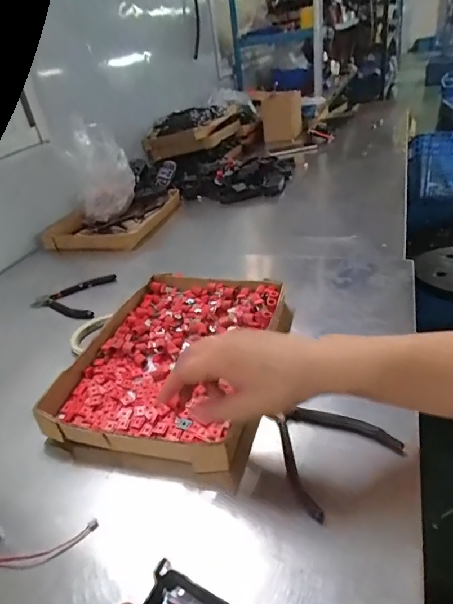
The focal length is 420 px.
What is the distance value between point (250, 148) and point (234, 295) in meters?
1.094

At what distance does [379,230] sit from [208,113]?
2.316ft

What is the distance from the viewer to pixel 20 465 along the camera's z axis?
654mm

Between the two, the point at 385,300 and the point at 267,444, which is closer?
the point at 267,444

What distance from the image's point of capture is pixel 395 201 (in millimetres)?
1466

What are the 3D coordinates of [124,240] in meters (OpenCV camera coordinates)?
(-0.228, -0.137, 0.945)

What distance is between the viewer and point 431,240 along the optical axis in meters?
1.777

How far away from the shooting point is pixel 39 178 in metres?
1.307

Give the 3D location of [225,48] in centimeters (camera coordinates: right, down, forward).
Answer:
(-0.4, -113.1, 188.5)

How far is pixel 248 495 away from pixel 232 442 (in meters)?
0.056

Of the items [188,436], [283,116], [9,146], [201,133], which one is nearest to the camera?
[188,436]

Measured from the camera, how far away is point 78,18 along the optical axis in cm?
141.2

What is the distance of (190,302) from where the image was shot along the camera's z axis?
0.655m

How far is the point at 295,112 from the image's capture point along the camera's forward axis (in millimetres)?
1647

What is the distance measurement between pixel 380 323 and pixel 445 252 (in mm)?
820

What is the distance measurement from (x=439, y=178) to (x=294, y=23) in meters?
1.014

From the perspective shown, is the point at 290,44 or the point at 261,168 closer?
the point at 261,168

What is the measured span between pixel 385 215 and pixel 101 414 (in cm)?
130.5

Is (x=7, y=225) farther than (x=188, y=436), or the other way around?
(x=7, y=225)

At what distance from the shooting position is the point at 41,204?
4.425 ft

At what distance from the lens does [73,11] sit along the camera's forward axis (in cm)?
139.5

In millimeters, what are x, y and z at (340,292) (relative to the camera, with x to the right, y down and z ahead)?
(178, -14, 659)

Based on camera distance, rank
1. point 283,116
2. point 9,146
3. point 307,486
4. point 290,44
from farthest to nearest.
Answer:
1. point 290,44
2. point 283,116
3. point 9,146
4. point 307,486
